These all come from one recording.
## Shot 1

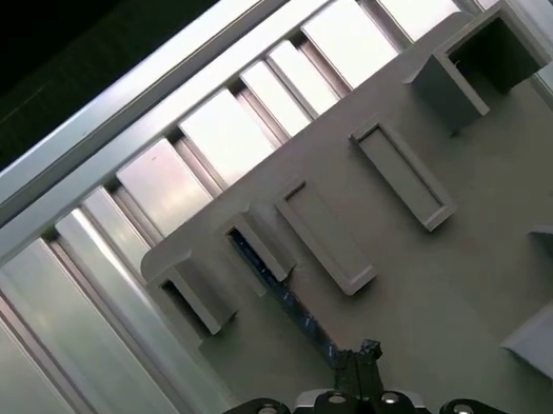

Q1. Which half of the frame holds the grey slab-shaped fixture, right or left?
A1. right

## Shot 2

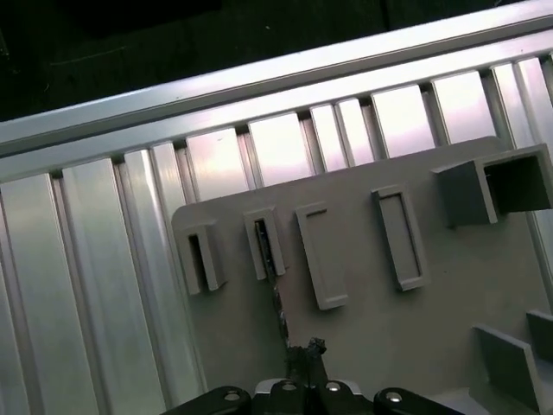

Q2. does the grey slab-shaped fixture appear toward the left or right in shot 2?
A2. right

